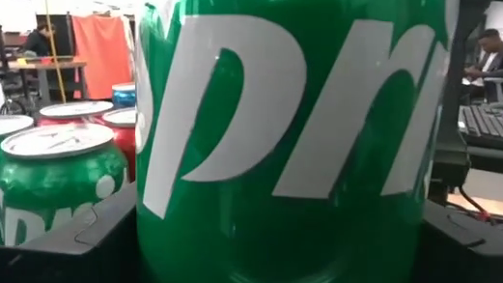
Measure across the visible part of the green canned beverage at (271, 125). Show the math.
Real size ≈ 6.2 cm
Edge pixels: (137, 125), (435, 125)
Size in the image = 435 − 137 = 298 px
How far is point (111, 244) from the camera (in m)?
0.07
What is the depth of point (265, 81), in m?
0.06
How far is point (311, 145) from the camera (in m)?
0.06
